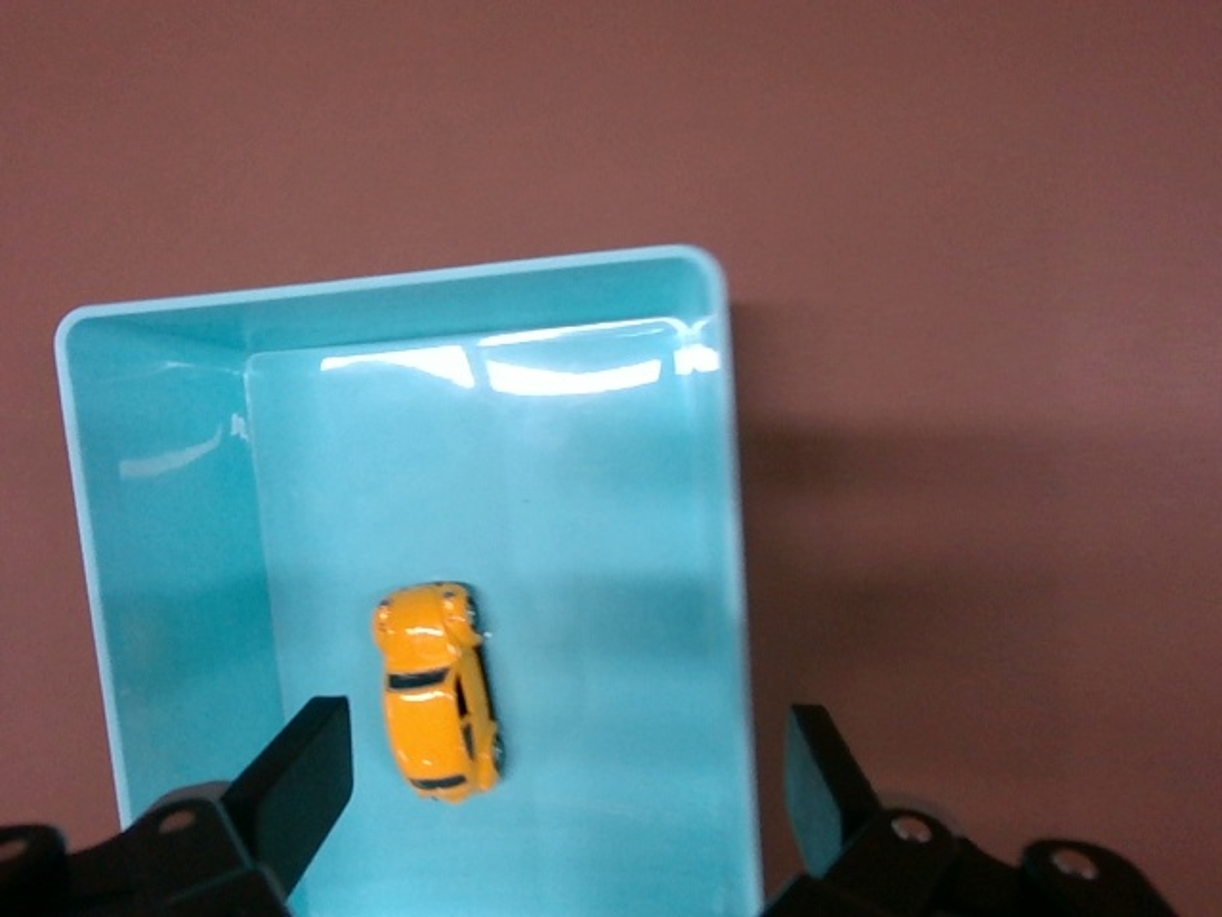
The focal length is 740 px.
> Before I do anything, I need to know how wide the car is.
I'd estimate 49 mm.
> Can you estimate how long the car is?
I make the car about 103 mm.
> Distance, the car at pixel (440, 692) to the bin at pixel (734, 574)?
Just about 147 mm.
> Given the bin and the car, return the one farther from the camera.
Looks like the car.
